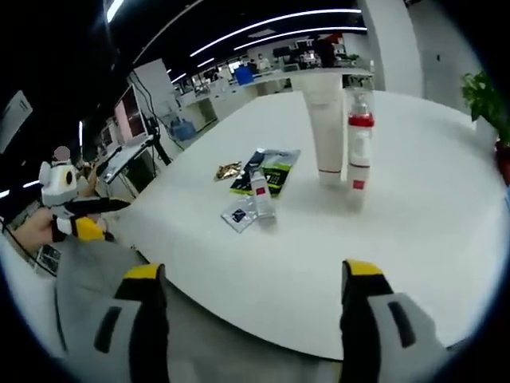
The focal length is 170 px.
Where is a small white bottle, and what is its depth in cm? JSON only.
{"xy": [260, 196], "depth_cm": 26.3}
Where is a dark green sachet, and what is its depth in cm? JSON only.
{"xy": [273, 169], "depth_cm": 35.2}
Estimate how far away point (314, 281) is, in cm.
16.9
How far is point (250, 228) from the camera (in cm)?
26.0
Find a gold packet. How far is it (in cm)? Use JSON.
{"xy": [229, 169], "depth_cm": 41.4}
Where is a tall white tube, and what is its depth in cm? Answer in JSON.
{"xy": [323, 119], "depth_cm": 20.0}
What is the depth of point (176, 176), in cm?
49.7
